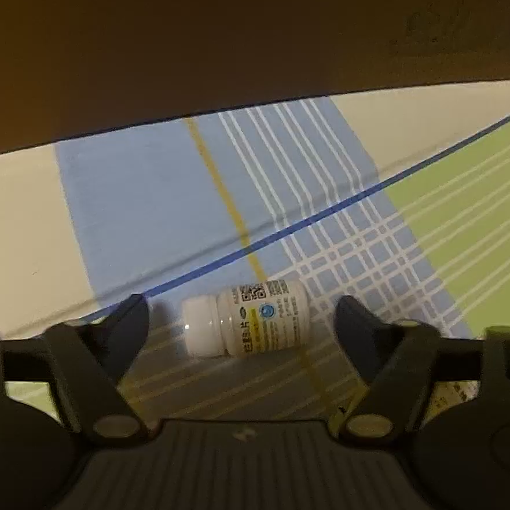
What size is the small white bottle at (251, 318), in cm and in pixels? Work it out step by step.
Physical size ≈ 4.7 cm
Endpoints: (184, 331), (308, 308)
Size in pixels = √((308 − 184)² + (331 − 308)²) = 126 px
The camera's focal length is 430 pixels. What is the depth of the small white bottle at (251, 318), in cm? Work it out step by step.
Distance from the camera = focal length × physical size / size in pixels = 430 × 4.7 / 126 = 16.0 cm
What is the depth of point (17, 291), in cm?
17.3
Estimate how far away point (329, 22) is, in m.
0.174
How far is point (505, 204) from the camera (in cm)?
20.8
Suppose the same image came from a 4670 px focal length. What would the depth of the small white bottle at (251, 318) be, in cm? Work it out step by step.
Distance from the camera = focal length × physical size / size in pixels = 4670 × 4.7 / 126 = 174.2 cm
